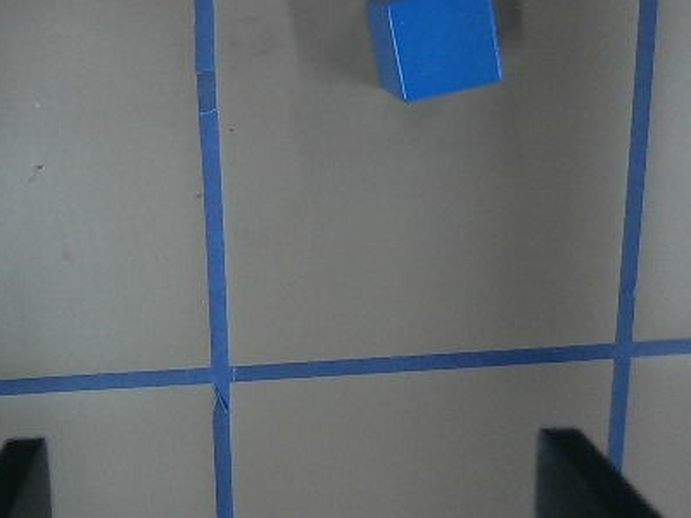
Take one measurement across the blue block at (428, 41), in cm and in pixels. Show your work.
Actual size ≈ 5.9 cm
Edge pixels: (375, 51), (496, 30)
Apparent size = √((496 - 375)² + (51 - 30)²) = 123 px
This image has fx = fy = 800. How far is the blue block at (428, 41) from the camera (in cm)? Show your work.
Depth = focal length · actual size / apparent size = 800 · 5.9 / 123 = 38.4 cm
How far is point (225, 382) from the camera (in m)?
0.470
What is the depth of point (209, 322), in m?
0.461
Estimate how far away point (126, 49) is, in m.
0.425
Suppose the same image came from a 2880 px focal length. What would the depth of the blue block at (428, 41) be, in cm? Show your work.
Depth = focal length · actual size / apparent size = 2880 · 5.9 / 123 = 138.1 cm
